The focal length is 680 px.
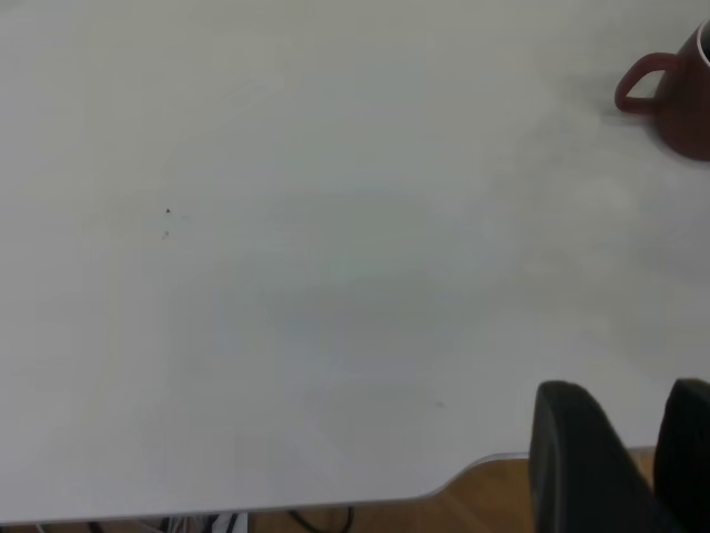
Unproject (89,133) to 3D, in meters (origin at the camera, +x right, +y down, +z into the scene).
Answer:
(-0.241, -0.124, 0.605)

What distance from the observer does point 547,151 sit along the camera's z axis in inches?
22.59

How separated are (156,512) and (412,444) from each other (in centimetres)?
17.6

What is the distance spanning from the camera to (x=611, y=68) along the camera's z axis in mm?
611

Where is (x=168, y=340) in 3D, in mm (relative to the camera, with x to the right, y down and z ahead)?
(-146, 49, 512)

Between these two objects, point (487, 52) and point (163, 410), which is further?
point (487, 52)

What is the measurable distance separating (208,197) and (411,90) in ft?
0.669

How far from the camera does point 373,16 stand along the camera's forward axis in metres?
0.654

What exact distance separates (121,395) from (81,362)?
4.3 centimetres

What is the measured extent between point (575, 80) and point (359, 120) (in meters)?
0.194

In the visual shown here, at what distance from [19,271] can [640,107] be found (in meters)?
0.520

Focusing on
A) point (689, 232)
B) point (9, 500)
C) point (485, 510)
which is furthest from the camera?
point (485, 510)

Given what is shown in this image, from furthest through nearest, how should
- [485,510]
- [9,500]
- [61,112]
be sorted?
[485,510] → [61,112] → [9,500]

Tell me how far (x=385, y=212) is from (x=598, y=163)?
0.596 feet

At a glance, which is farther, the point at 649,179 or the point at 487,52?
the point at 487,52

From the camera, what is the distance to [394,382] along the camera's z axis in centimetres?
48.9

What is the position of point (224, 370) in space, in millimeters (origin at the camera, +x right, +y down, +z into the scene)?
(-101, 70, 500)

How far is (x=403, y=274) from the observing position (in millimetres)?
528

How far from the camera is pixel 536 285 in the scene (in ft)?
1.701

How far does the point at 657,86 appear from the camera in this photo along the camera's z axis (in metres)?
0.596

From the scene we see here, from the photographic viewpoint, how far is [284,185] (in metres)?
0.571

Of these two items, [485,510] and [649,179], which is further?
[485,510]

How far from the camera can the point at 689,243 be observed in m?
0.528
